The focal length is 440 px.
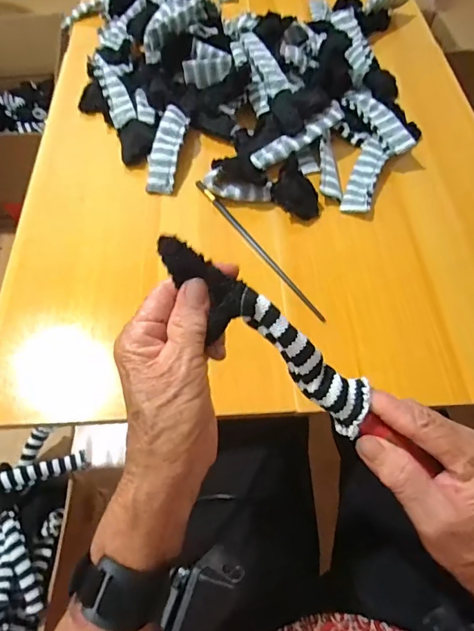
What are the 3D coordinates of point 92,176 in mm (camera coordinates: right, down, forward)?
(-183, -177, 554)

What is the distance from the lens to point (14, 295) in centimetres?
46.0

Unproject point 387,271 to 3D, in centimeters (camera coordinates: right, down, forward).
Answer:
(16.4, -4.8, 47.3)

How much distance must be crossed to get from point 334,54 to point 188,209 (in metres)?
0.288

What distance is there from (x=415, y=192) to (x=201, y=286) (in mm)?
390

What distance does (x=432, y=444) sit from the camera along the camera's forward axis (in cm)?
26.2

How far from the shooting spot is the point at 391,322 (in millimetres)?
438

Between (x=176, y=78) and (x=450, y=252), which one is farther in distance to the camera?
(x=176, y=78)

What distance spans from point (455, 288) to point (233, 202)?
26.7 cm

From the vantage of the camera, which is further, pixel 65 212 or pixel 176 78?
pixel 176 78

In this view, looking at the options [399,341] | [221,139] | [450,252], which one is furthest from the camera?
[221,139]

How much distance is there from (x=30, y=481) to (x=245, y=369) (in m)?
0.366

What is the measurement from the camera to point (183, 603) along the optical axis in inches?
9.83

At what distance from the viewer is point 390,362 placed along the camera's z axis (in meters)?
0.418

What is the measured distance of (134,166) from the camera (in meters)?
0.555

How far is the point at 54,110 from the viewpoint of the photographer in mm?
618

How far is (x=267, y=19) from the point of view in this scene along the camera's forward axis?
0.608 metres

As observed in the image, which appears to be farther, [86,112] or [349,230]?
[86,112]

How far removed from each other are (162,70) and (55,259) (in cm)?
32.3

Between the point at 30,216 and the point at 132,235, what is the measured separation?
0.410 feet

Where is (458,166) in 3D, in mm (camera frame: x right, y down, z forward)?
(282, -190, 556)

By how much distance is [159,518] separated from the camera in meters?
0.248

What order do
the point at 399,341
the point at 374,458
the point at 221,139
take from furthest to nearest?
the point at 221,139, the point at 399,341, the point at 374,458
